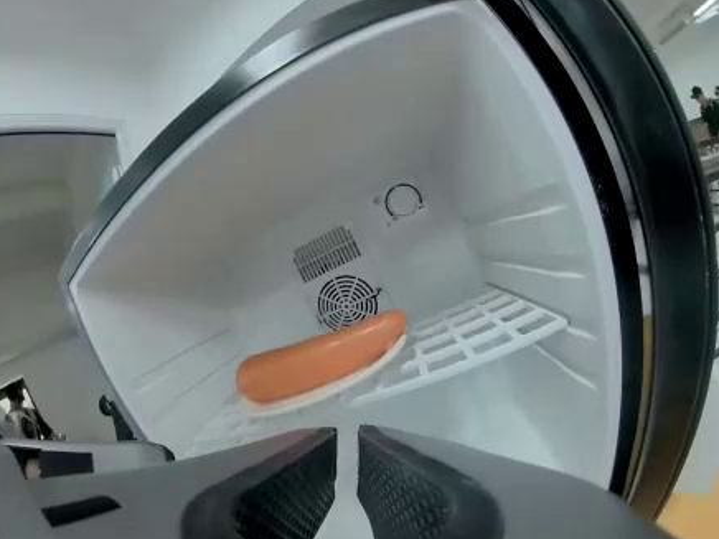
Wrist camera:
Looking at the orange sausage at 299,368, how wide is it?
A) 0.021 m
B) 0.084 m
C) 0.042 m

C) 0.042 m

How far into the scene is the orange sausage at 299,368, counting from the camera?
A) 0.465 m
B) 0.213 m

B) 0.213 m

